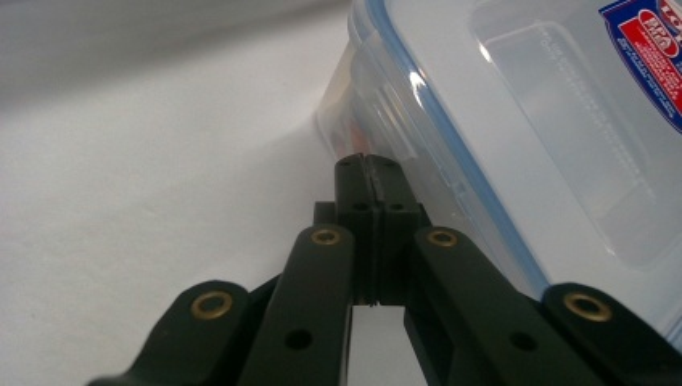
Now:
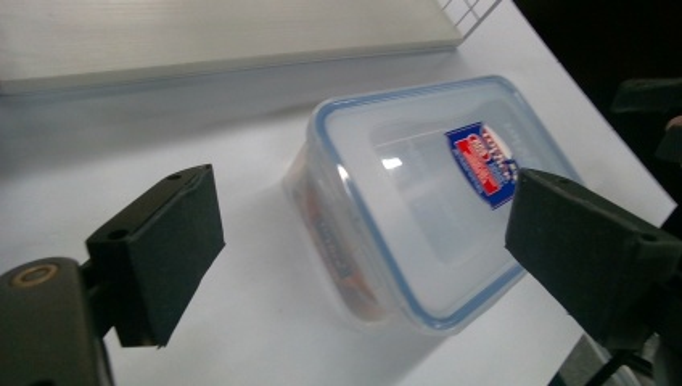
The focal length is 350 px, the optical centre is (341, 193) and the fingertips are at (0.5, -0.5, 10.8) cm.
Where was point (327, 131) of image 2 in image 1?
[391, 16]
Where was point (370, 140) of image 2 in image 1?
[470, 29]
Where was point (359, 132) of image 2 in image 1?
[449, 16]
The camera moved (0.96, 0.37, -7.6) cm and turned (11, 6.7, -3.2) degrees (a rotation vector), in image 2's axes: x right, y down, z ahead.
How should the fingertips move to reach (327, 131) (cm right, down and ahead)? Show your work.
Match in image 1: (391, 16)
Lens distortion: small
With the camera's turn undone = (391, 16) rotated by (-11, -6.7, 3.2) degrees = (355, 97)
Shift in y = 97 - 131 = -34 px
Pixels from centre = 97 - 193 = -96 px
Depth = (focal length × move down - pixels from centre × move ahead) / shift = (350 × 0.37 - (-96) × (-7.6)) / (-34) = (129.5 - 729.6) / (-34) = -600.1 / (-34) = 17.7 cm
Right of the camera = (x - centre x) × depth / focal length = (327 - 341) × 17.7 / 350 = -0.7 cm
Down from the camera = (y - centre y) × depth / focal length = (131 - 193) × 17.7 / 350 = -3.1 cm
From the fingertips = (right, down, depth) - fingertips = (-0.7, -3.1, 17.7) - (0.5, -0.5, 10.8) = (-1.2, -2.6, 6.9) cm
Is that point where the fingertips would close? no
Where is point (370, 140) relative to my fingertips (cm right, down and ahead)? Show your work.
Match in image 1: (470, 29)
Lens distortion: small
With the camera's turn undone = (470, 29) rotated by (-11, -6.7, 3.2) degrees = (425, 115)
Shift in x = 425 - 370 = 55 px
Pixels from centre = 425 - 341 = 84 px
Depth = (focal length × move right - pixels from centre × move ahead) / shift = (350 × 0.96 - 84 × (-7.6)) / 55 = (336 - (-638.4)) / 55 = 974.4 / 55 = 17.7 cm
Right of the camera = (x - centre x) × depth / focal length = (370 - 341) × 17.7 / 350 = 1.5 cm
Down from the camera = (y - centre y) × depth / focal length = (140 - 193) × 17.7 / 350 = -2.7 cm
From the fingertips = (right, down, depth) - fingertips = (1.5, -2.7, 17.7) - (0.5, -0.5, 10.8) = (1.0, -2.2, 6.9) cm
Is that point where the fingertips would close? no
